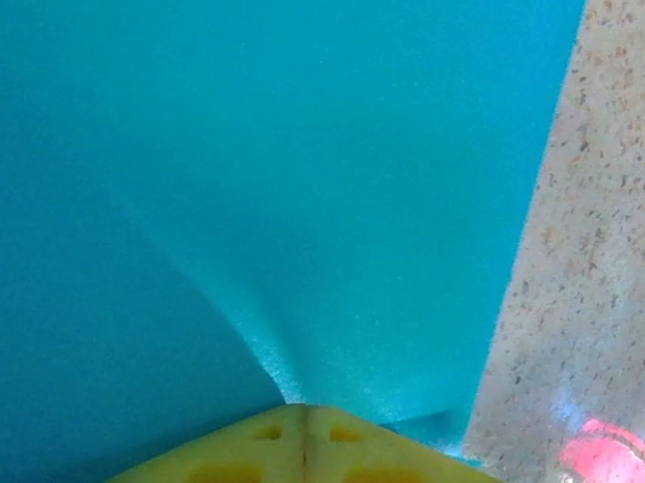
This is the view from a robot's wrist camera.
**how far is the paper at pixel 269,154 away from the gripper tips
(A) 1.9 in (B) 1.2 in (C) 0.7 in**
A

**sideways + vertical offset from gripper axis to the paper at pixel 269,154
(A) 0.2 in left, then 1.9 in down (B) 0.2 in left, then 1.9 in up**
B

